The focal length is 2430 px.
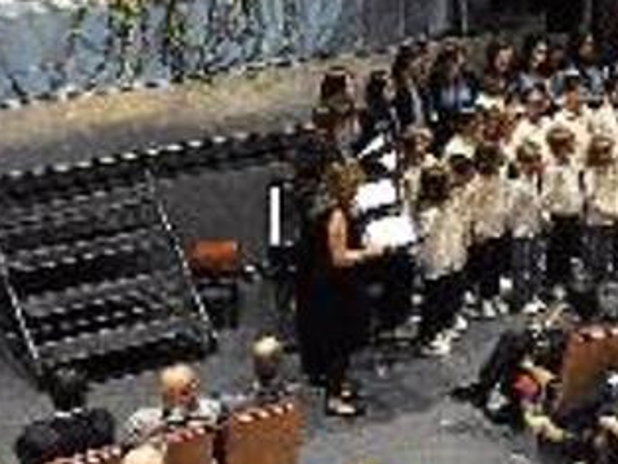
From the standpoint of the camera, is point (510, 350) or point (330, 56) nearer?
point (510, 350)

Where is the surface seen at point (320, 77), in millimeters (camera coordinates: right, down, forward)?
(77, -1007, 15909)

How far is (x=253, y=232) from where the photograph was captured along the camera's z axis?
570 inches

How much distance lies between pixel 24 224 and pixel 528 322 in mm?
2891

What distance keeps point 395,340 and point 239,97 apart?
2.70 metres

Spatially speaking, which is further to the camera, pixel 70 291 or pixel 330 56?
pixel 330 56

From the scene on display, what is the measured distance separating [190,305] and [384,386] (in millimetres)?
1384

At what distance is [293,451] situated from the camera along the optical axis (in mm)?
10772

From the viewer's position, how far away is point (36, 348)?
521 inches

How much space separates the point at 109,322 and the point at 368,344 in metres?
1.47

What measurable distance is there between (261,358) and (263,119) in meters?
4.55

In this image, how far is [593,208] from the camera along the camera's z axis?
13.6 metres

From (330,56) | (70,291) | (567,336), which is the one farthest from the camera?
(330,56)

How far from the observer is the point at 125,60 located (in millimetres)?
15456

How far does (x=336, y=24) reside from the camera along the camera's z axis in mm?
16209

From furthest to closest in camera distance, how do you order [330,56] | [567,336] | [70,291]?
[330,56], [70,291], [567,336]

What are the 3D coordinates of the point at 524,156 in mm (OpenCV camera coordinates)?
(1172, -409, 13217)

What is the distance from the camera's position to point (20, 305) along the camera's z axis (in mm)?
13430

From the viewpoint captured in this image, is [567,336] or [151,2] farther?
[151,2]

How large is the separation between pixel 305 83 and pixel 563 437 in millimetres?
5175

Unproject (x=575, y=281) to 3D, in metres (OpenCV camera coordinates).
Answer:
(1.54, 0.29, 14.04)

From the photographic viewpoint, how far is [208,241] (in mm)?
14296

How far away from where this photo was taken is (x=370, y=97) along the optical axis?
45.4ft
